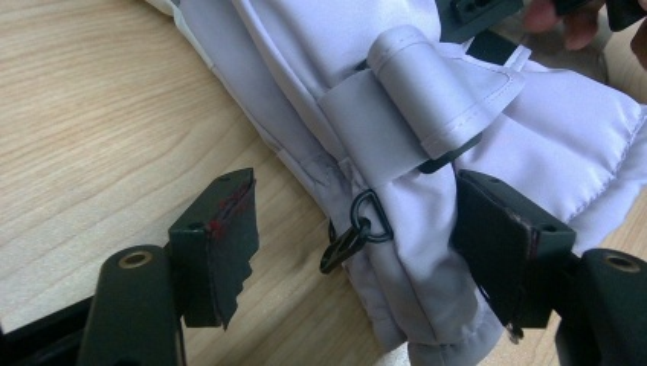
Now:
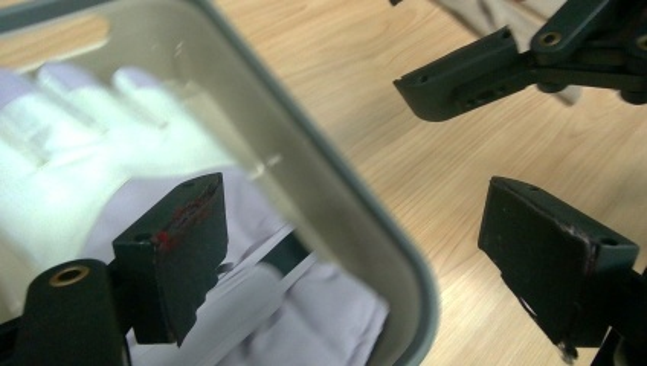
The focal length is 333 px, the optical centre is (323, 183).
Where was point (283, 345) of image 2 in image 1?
out of view
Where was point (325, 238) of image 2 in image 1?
out of view
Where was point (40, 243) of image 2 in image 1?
out of view
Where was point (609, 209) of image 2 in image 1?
out of view
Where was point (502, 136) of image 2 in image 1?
hidden
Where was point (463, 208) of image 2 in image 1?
out of view
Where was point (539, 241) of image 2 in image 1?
on the gripper
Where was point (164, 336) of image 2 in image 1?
on the gripper
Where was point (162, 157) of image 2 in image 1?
out of view
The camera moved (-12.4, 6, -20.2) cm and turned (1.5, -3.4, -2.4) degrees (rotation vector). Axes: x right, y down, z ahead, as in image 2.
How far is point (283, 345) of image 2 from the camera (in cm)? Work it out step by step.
Same point in image 1: out of view, so can't triangulate
Depth: about 15.4 cm
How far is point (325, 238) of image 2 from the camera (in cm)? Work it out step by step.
Same point in image 1: out of view, so can't triangulate
Depth: about 23.2 cm
